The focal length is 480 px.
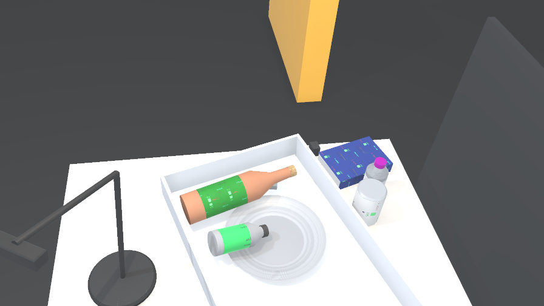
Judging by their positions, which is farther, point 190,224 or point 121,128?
point 121,128

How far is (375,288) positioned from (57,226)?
1.348 metres

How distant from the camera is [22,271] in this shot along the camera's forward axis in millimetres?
1746

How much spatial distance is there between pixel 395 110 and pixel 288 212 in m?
1.498

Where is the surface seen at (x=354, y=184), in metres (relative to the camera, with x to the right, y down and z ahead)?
(0.228, 0.088, 1.320)

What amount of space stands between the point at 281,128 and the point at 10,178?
1238 millimetres

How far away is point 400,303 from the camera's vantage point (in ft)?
3.526

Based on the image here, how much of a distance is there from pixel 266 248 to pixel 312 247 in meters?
0.110

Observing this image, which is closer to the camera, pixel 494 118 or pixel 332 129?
pixel 494 118

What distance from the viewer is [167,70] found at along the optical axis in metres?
2.649

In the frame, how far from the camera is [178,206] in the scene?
1224mm

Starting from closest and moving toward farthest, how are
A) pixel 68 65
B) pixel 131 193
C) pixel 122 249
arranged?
pixel 122 249 < pixel 131 193 < pixel 68 65

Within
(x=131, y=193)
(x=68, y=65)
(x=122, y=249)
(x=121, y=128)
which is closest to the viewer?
(x=122, y=249)

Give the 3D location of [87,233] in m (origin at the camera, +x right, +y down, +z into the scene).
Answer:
(-0.448, 0.195, 1.154)

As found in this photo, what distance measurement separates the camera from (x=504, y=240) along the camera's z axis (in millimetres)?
1216

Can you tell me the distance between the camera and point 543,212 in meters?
1.074

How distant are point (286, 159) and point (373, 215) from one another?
309 mm

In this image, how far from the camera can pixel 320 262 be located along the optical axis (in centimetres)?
113.6

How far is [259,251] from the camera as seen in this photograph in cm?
114.2

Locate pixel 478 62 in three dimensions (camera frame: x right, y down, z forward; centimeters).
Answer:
(54.8, -24.1, 126.3)

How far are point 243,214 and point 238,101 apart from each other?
54.17 inches

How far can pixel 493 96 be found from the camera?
1.212m
